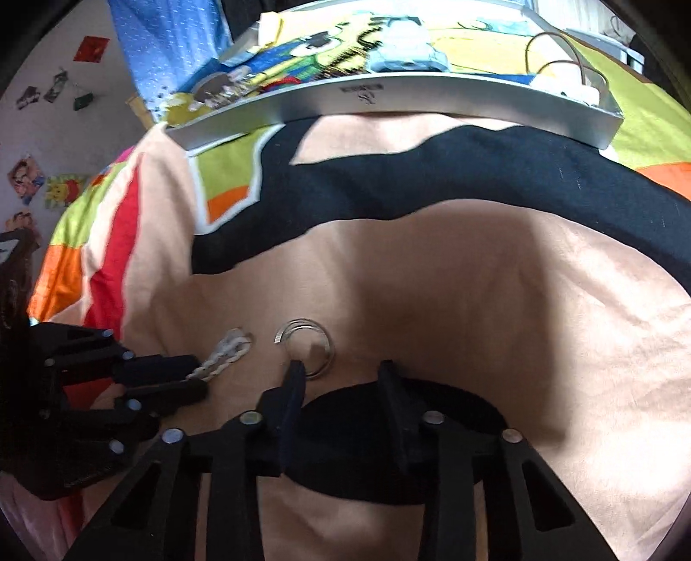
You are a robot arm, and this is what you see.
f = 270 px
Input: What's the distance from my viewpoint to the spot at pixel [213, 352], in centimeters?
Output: 15.0
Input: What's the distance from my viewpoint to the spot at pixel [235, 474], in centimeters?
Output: 5.4
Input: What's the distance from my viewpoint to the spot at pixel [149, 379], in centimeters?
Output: 12.0
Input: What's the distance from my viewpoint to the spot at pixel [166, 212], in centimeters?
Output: 19.9
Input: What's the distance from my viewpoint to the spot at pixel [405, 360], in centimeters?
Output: 10.9
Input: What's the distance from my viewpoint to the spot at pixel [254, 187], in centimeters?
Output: 16.4
